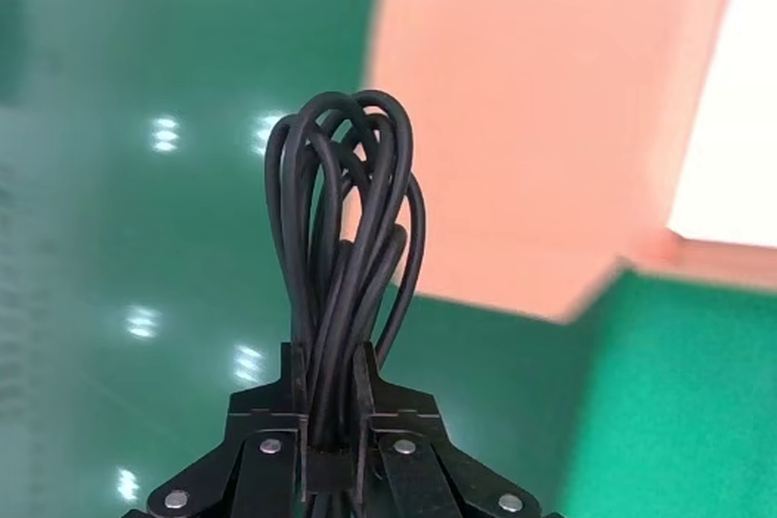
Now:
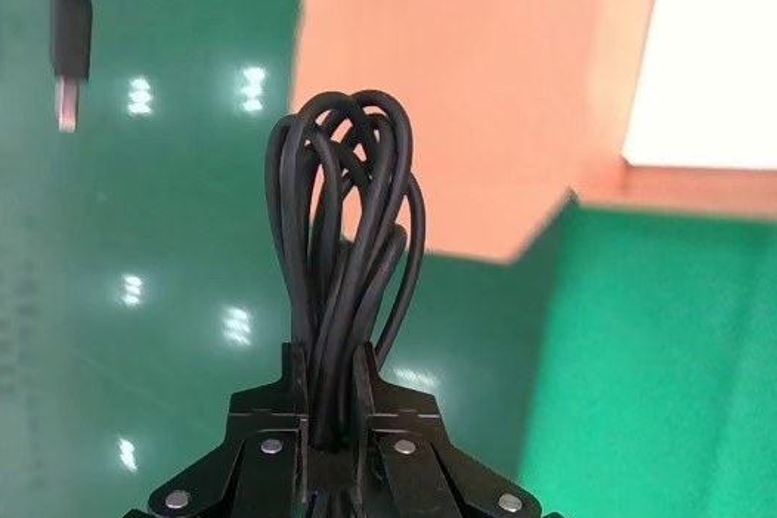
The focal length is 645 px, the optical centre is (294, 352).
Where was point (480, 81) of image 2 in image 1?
[529, 145]
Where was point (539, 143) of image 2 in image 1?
[586, 208]
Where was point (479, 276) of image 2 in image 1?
[517, 333]
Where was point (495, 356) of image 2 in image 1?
[530, 413]
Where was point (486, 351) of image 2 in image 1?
[521, 408]
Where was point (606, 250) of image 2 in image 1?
[649, 315]
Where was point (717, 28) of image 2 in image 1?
[769, 110]
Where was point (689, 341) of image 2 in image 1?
[732, 411]
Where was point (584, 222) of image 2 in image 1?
[635, 289]
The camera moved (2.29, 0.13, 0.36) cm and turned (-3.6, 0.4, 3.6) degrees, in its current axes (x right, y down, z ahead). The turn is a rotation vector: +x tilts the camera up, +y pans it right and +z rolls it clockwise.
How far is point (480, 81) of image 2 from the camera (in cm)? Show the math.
Match in image 1: (529, 145)
Lens distortion: small
Corrected for the turn = (529, 145) rotated by (3.6, -0.4, -3.6) degrees = (514, 85)
Parallax in x = 514 - 480 = 34 px
Pixels from centre = 514 - 294 = 220 px
Depth = (focal length * move right - pixels from centre * move ahead) / parallax = (645 * 2.29 - 220 * 0.36) / 34 = (1477.05 - 79.2) / 34 = 1397.85 / 34 = 41.1 cm
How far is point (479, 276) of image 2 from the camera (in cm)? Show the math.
Match in image 1: (517, 333)
Lens distortion: small
Corrected for the turn = (517, 333) rotated by (3.6, -0.4, -3.6) degrees = (510, 279)
Parallax in x = 510 - 479 = 31 px
Pixels from centre = 510 - 294 = 216 px
Depth = (focal length * move right - pixels from centre * move ahead) / parallax = (645 * 2.29 - 216 * 0.36) / 31 = (1477.05 - 77.76) / 31 = 1399.29 / 31 = 45.1 cm
